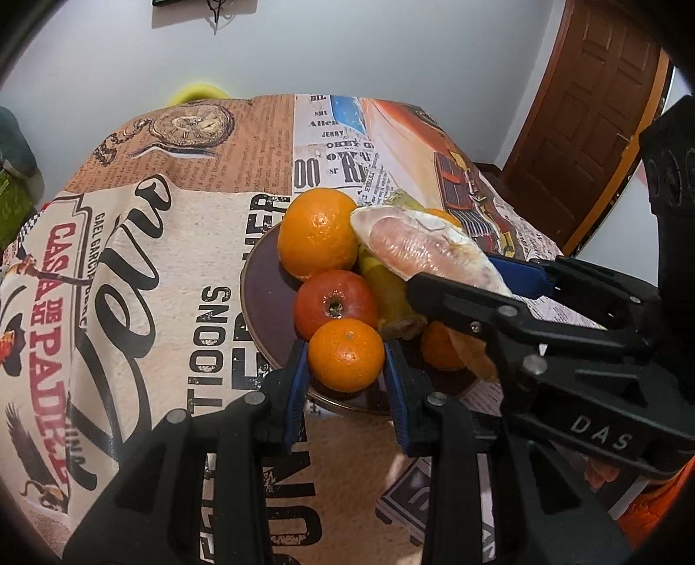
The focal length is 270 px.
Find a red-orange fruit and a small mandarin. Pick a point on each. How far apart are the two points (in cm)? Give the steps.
Red-orange fruit: at (335, 304), depth ≈ 13.7 cm
Small mandarin: at (346, 354), depth ≈ 10.3 cm
Difference across the image ≈ 1.8 cm
Depth difference = 13.7 - 10.3 = 3.4 cm
Total distance = √(difference across the image² + depth difference²) = √(1.8² + 3.4²) = 3.8 cm
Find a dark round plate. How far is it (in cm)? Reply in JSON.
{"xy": [264, 304], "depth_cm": 16.3}
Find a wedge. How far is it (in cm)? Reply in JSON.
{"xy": [417, 247], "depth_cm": 11.7}
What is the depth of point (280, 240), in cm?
16.5
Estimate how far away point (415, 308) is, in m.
0.112
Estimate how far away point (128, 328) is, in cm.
13.8
